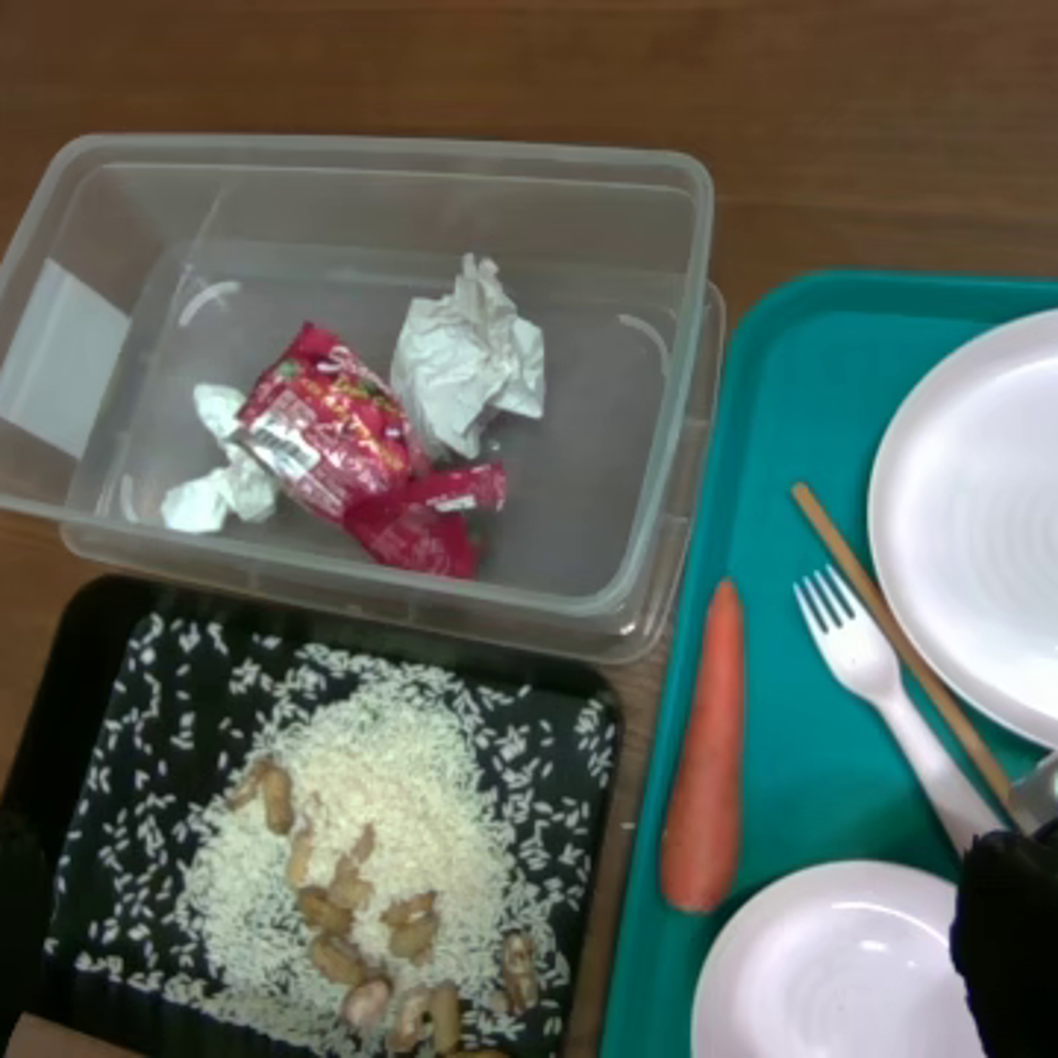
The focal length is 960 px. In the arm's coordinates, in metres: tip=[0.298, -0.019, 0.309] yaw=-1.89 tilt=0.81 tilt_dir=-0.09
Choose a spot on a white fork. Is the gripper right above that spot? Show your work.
White fork: pixel (844, 633)
Where the gripper would land: (672, 864)
Offset right in the image ≈ 0.073 m
Offset up in the image ≈ 0.089 m
Image right, in the arm's axes = (cos(yaw), sin(yaw)) = (cos(-1.89), sin(-1.89)) = (-0.314, -0.949)
Image up, in the arm's axes = (-sin(yaw), cos(yaw)) = (0.949, -0.314)
Move = offset right × image right + offset up × image up = 0.073 × (-0.314, -0.949) + 0.089 × (0.949, -0.314) = (0.062, -0.097) m
Target = tip + move = (0.298, -0.019) + (0.062, -0.097) = (0.360, -0.116) m
Distance to move = √(0.062² + (-0.097)²) = 0.115 m
Lined up (within 0.02 m)? 0.115 ≥ 0.02, so no
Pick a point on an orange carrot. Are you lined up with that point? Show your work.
Orange carrot: pixel (700, 839)
Where the gripper would land: (672, 864)
Offset right in the image ≈ 0.011 m
Offset up in the image ≈ 0.009 m
Image right, in the arm's axes = (cos(yaw), sin(yaw)) = (cos(-1.89), sin(-1.89)) = (-0.314, -0.949)
Image up, in the arm's axes = (-sin(yaw), cos(yaw)) = (0.949, -0.314)
Move = offset right × image right + offset up × image up = 0.011 × (-0.314, -0.949) + 0.009 × (0.949, -0.314) = (0.005, -0.013) m
Target = tip + move = (0.298, -0.019) + (0.005, -0.013) = (0.303, -0.032) m
Distance to move = √(0.005² + (-0.013)²) = 0.014 m
Lined up (within 0.02 m)? 0.014 < 0.02, so yes
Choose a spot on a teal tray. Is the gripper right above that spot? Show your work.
Teal tray: pixel (844, 336)
Where the gripper would land: (672, 864)
Offset right in the image ≈ 0.086 m
Offset up in the image ≈ 0.227 m
Image right, in the arm's axes = (cos(yaw), sin(yaw)) = (cos(-1.89), sin(-1.89)) = (-0.314, -0.949)
Image up, in the arm's axes = (-sin(yaw), cos(yaw)) = (0.949, -0.314)
Move = offset right × image right + offset up × image up = 0.086 × (-0.314, -0.949) + 0.227 × (0.949, -0.314) = (0.188, -0.153) m
Target = tip + move = (0.298, -0.019) + (0.188, -0.153) = (0.486, -0.172) m
Distance to move = √(0.188² + (-0.153)²) = 0.242 m
Lined up (within 0.02 m)? 0.242 ≥ 0.02, so no
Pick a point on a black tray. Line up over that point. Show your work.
Black tray: pixel (127, 1015)
Where the gripper would land: (672, 864)
Offset right in the image ≈ -0.241 m
Offset up in the image ≈ -0.067 m
Image right, in the arm's axes = (cos(yaw), sin(yaw)) = (cos(-1.89), sin(-1.89)) = (-0.314, -0.949)
Image up, in the arm's axes = (-sin(yaw), cos(yaw)) = (0.949, -0.314)
Move = offset right × image right + offset up × image up = -0.241 × (-0.314, -0.949) + (-0.067) × (0.949, -0.314) = (0.012, 0.250) m
Target = tip + move = (0.298, -0.019) + (0.012, 0.250) = (0.310, 0.231) m
Distance to move = √(0.012² + 0.250²) = 0.250 m
Lined up before moving (within 0.02 m)? 0.250 ≥ 0.02, so no
